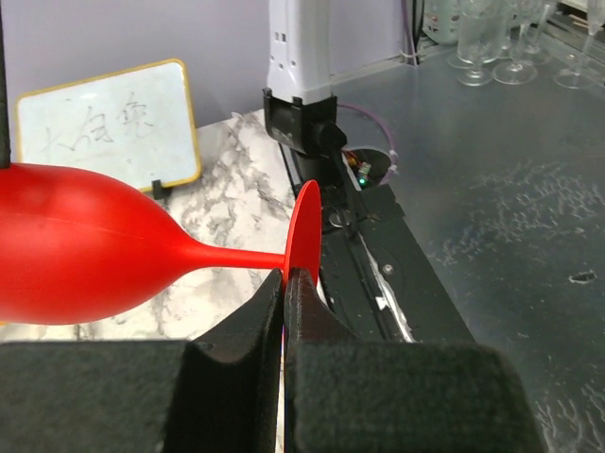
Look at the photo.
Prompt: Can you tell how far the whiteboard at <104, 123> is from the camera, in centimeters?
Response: 59.7

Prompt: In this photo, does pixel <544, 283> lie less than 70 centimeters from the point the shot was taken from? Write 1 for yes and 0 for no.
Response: 1

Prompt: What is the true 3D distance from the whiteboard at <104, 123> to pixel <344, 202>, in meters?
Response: 0.415

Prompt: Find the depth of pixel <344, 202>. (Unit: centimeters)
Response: 49.9

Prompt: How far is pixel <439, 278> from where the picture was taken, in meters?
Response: 0.408

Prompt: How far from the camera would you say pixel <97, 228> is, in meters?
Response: 0.153

